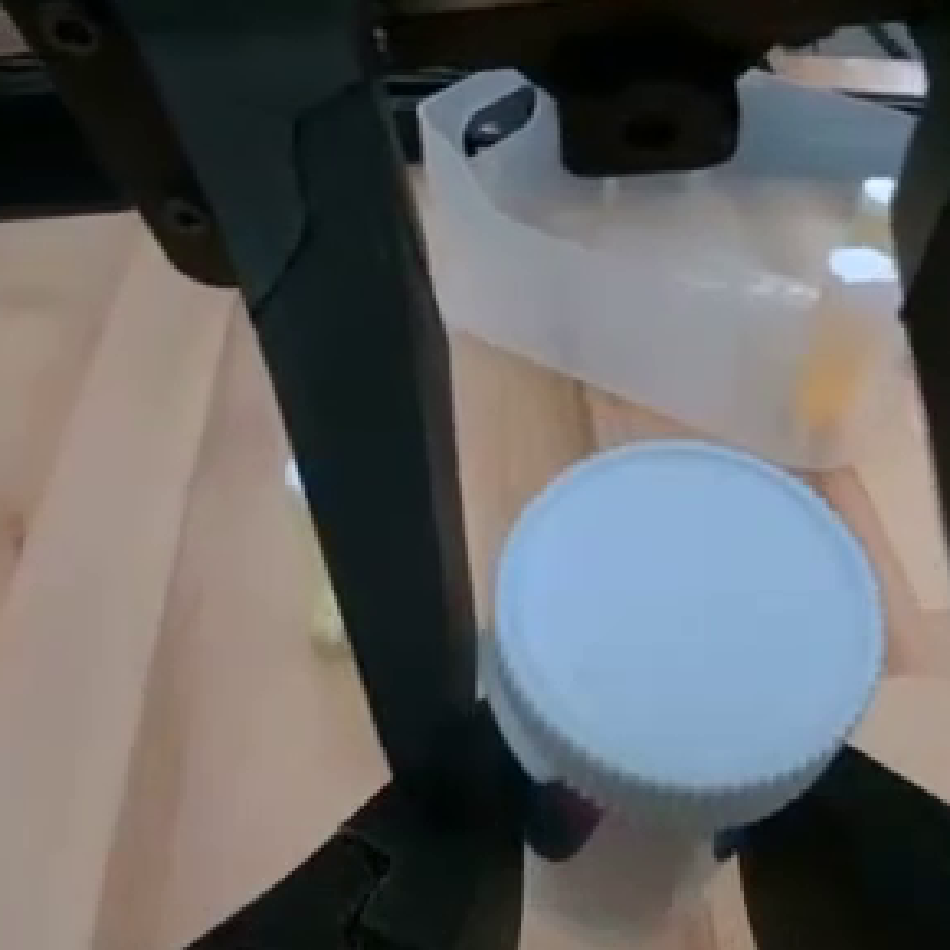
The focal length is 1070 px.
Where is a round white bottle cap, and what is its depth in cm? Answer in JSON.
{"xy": [689, 601], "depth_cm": 7.6}
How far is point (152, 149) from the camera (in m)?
0.10
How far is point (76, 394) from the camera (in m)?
0.38
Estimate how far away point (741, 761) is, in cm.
7.2
